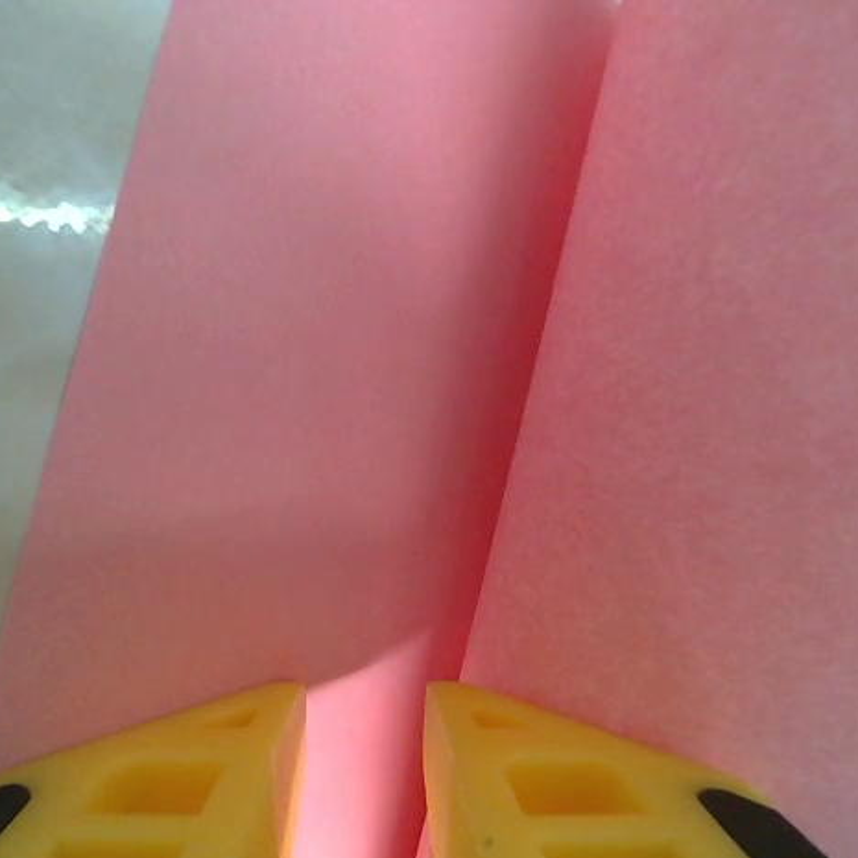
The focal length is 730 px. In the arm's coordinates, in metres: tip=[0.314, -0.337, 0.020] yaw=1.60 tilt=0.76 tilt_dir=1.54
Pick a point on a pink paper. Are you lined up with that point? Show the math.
Pink paper: at (722, 576)
Where the gripper would land, going straight down: (336, 693)
Gap right in the picture ≈ 0.015 m
Gap up in the picture ≈ 0.033 m
Picture right, in the arm's axes = (cos(yaw), sin(yaw)) = (cos(1.60), sin(1.60)) = (-0.029, 1.000)
Picture up, in the arm's axes = (-sin(yaw), cos(yaw)) = (-1.000, -0.029)
Move = gap right × picture right + gap up × picture up = 0.015 × (-0.029, 1.000) + 0.033 × (-1.000, -0.029) = (-0.033, 0.014) m
New position = tip + move = (0.314, -0.337) + (-0.033, 0.014) = (0.281, -0.323) m
Distance to move = √((-0.033)² + 0.014²) = 0.036 m
Lined up (within 0.02 m)? 0.036 ≥ 0.02, so no
